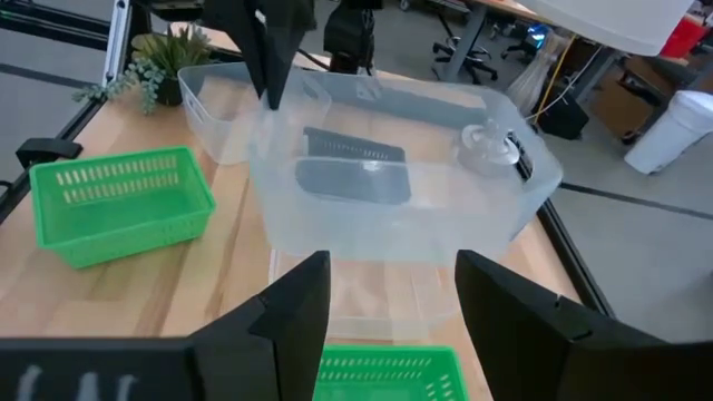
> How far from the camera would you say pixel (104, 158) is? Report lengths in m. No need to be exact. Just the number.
0.4
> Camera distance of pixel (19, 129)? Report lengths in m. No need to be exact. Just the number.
1.5
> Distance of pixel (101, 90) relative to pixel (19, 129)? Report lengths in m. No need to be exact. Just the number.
1.4
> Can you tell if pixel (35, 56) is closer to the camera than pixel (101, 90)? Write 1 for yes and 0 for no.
0
